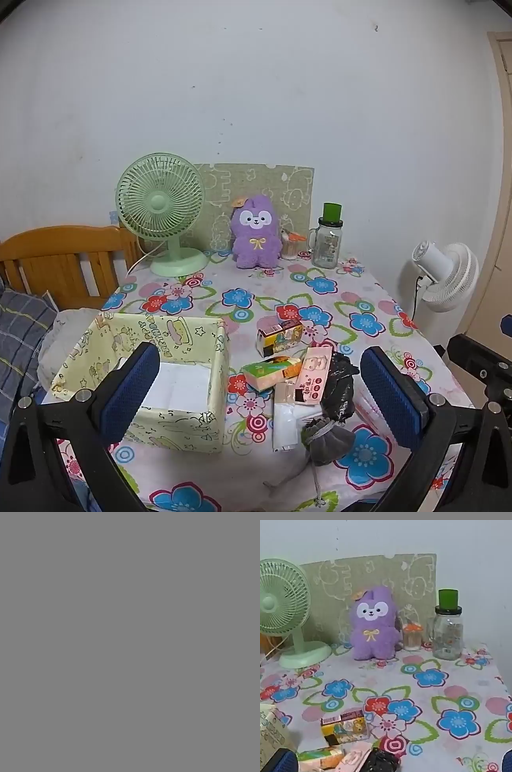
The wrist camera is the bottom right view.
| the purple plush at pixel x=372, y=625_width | 0.130 m. |
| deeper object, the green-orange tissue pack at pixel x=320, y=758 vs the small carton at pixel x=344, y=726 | The small carton. |
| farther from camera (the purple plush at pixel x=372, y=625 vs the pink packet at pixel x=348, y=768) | The purple plush. |
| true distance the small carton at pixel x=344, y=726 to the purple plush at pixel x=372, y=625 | 0.359 m. |
